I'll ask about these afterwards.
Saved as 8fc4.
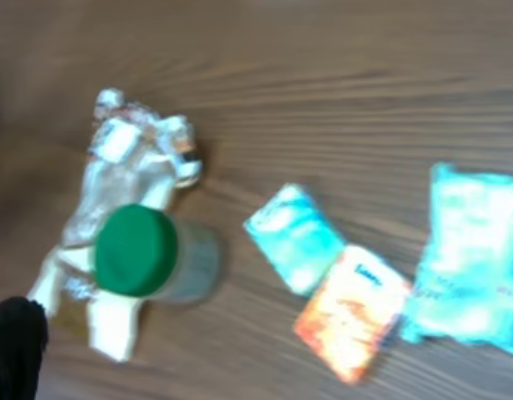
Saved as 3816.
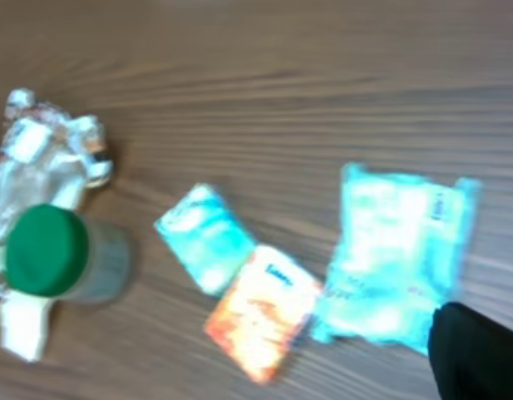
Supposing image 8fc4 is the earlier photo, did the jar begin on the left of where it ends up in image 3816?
no
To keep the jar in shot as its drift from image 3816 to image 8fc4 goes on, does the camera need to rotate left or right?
right
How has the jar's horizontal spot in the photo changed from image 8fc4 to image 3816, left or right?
left
